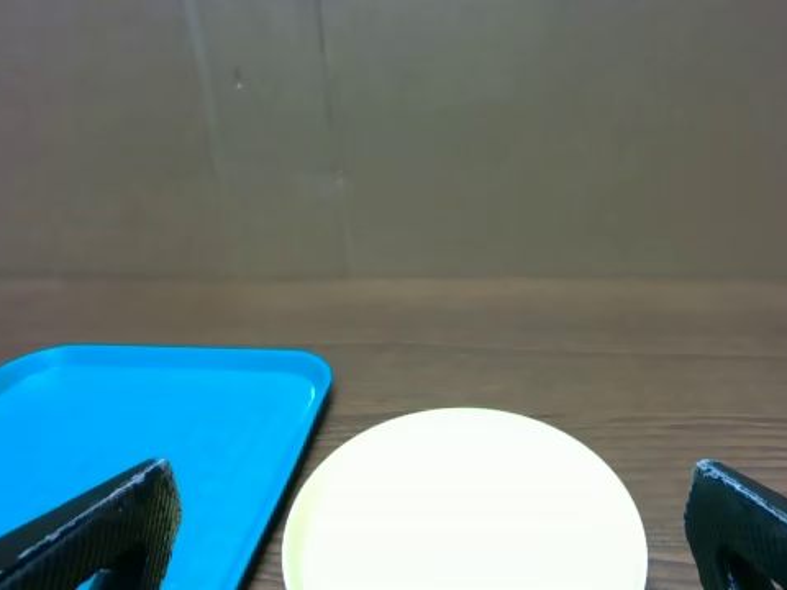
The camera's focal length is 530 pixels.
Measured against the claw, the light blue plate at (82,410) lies left.
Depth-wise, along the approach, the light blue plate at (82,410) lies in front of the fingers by 0.265 m.
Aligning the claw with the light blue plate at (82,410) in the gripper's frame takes 0.274 m left and 0.185 m down.
